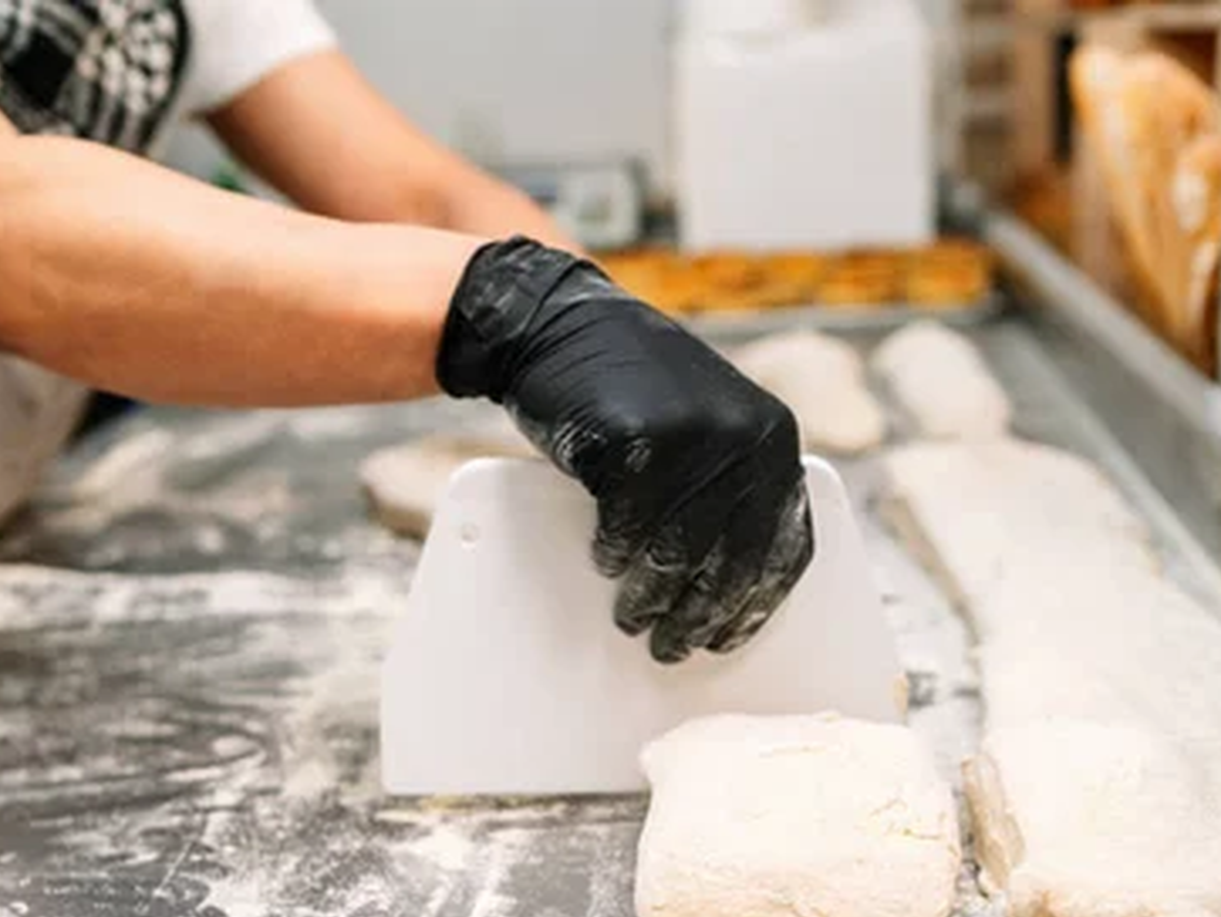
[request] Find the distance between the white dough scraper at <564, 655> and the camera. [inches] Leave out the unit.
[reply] 45.6
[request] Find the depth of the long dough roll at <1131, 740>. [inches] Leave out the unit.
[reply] 42.5
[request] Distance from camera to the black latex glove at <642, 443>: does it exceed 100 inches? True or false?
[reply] false
